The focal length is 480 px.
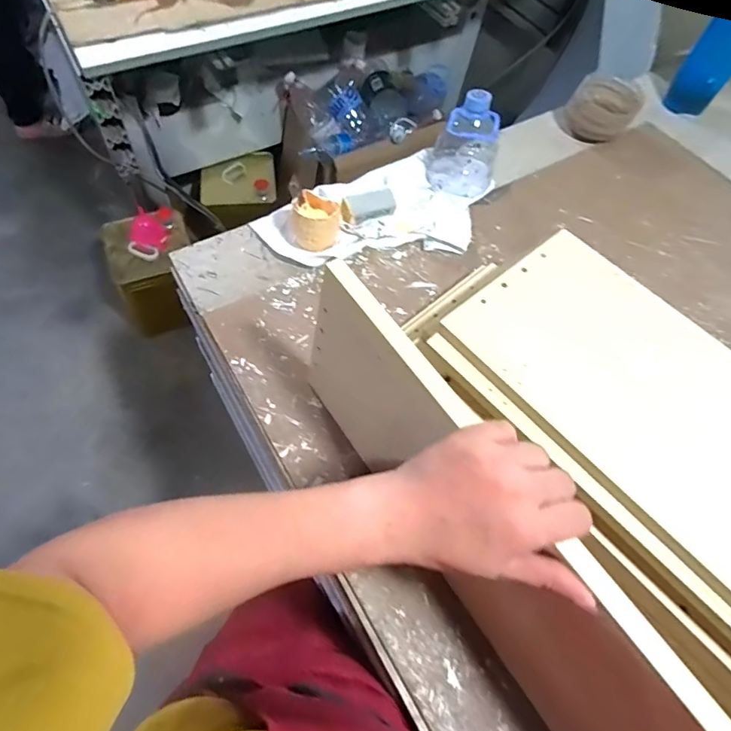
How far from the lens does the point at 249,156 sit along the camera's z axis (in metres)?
1.55

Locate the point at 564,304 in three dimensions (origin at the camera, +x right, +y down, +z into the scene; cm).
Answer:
(19.9, -6.3, 50.2)

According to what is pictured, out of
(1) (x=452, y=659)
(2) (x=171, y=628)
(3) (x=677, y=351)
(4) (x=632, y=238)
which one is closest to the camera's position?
(2) (x=171, y=628)

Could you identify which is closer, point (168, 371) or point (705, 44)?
point (705, 44)

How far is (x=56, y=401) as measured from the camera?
1429 mm

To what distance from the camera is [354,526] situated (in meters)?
0.30

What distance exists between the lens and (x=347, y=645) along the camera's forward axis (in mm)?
511

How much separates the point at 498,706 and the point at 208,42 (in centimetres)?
114.3

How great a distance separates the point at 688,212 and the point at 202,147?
50.19 inches

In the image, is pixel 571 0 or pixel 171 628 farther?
pixel 571 0

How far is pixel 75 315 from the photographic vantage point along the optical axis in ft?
5.49

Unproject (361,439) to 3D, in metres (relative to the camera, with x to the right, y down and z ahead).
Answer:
(-0.006, 0.080, 0.531)

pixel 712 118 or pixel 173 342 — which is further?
pixel 173 342

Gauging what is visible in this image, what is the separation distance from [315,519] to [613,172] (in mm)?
740

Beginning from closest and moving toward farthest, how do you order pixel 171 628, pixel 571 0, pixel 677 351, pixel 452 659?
pixel 171 628
pixel 452 659
pixel 677 351
pixel 571 0

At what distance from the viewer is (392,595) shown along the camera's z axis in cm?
45.2

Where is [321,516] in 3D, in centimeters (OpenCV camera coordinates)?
(-2.8, 9.1, 29.6)

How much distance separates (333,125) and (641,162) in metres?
0.91

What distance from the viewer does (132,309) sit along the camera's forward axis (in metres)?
1.49

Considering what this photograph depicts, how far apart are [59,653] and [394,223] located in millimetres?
572

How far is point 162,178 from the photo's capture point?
4.428 ft

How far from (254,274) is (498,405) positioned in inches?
13.58

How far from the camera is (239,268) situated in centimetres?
61.0
